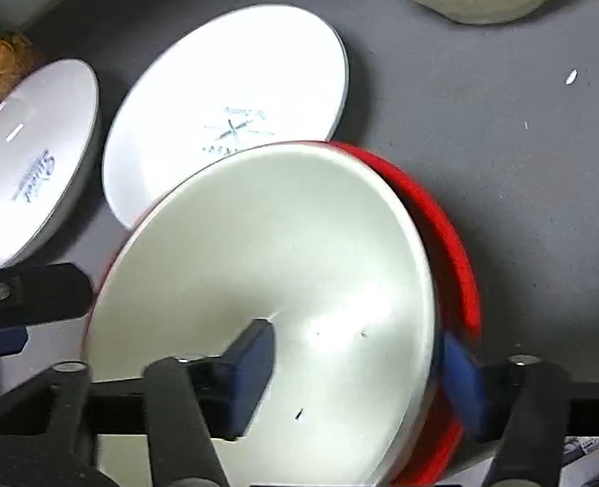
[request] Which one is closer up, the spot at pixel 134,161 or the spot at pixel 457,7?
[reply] The spot at pixel 457,7.
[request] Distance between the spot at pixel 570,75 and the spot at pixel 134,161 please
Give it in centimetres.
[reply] 26.9cm.
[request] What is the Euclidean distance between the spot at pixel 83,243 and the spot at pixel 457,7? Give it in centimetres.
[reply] 28.6cm.
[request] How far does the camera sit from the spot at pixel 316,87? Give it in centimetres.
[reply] 30.4cm.
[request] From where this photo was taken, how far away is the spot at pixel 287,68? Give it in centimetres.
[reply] 32.6cm.
